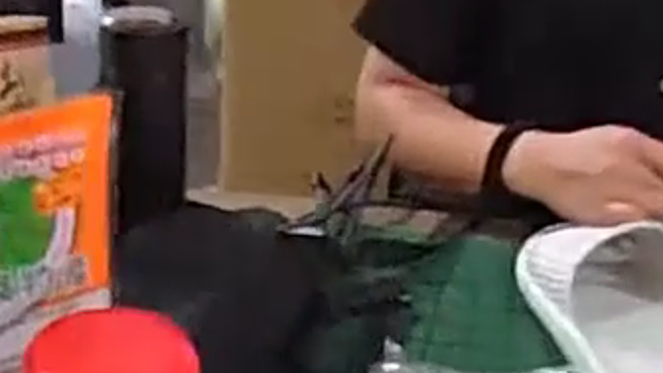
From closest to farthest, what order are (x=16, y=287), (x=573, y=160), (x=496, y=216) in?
(x=16, y=287)
(x=573, y=160)
(x=496, y=216)

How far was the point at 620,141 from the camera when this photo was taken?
3.160 feet

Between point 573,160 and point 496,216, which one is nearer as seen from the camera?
point 573,160

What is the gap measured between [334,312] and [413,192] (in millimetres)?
242

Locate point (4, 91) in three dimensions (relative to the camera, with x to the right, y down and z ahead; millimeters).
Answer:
(-186, -54, 713)

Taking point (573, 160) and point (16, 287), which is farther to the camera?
point (573, 160)

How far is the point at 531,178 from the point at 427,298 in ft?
0.450

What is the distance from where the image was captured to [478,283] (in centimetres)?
95.3

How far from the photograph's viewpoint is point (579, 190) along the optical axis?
96.4 centimetres

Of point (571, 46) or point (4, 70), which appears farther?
point (571, 46)

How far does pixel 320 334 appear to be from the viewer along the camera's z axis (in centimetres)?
87.3

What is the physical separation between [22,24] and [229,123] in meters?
1.561

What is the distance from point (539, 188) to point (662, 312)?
0.139m

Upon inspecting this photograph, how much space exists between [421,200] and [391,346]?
0.898ft

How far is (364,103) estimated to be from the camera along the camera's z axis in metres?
1.157

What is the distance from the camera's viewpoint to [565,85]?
1.120 meters

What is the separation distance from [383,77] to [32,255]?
0.523 meters

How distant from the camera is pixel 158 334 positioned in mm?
610

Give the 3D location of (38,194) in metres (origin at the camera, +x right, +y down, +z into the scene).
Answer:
(-0.157, 0.005, 0.665)

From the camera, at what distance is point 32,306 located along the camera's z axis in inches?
27.01

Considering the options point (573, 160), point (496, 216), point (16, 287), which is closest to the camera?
point (16, 287)

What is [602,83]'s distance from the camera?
111.0cm

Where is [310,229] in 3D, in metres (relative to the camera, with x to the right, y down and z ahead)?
(-0.015, 0.032, 0.902)
